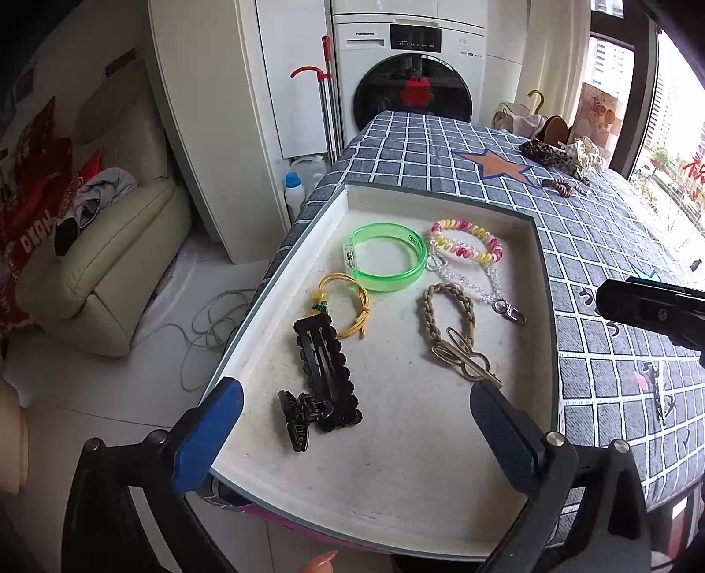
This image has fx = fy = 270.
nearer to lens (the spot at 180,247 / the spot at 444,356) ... the spot at 444,356
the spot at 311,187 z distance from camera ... 40.4 in
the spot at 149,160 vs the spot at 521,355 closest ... the spot at 521,355
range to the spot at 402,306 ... 8.3 in
